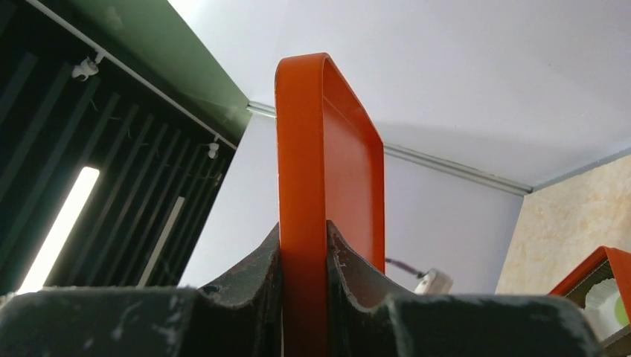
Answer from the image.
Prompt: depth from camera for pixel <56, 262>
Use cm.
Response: About 185.6 centimeters.

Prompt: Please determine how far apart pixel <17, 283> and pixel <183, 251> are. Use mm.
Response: About 1332 millimeters.

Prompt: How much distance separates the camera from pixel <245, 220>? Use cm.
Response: About 109.1 centimeters.

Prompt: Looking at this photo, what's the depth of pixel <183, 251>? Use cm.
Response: About 296.4 centimeters.

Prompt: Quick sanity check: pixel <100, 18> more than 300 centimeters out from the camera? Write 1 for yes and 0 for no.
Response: 0

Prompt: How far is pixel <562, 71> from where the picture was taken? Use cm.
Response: About 44.4 centimeters.

